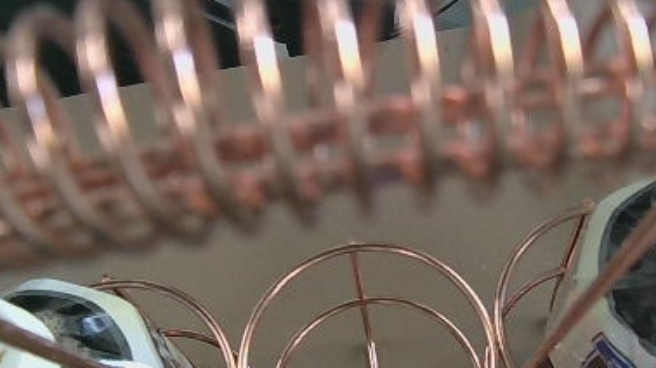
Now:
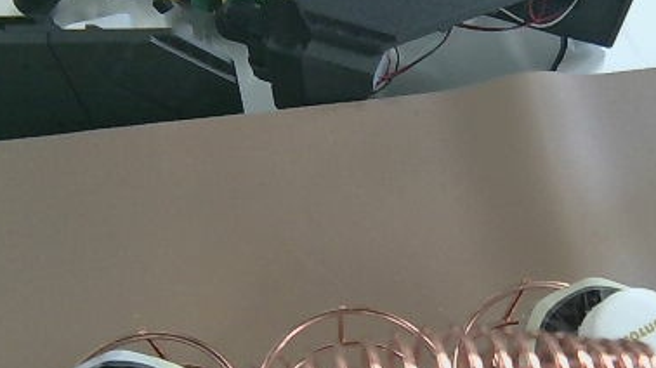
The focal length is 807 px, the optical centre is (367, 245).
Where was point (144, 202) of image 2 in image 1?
hidden
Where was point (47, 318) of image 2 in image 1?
out of view
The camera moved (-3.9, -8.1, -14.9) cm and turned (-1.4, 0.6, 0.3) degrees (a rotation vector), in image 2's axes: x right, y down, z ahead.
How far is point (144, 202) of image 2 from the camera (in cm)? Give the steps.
Match in image 1: hidden, so can't triangulate
Estimated depth ≈ 61.5 cm
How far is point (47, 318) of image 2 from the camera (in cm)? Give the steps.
Match in image 1: out of view, so can't triangulate
Estimated depth ≈ 58.5 cm
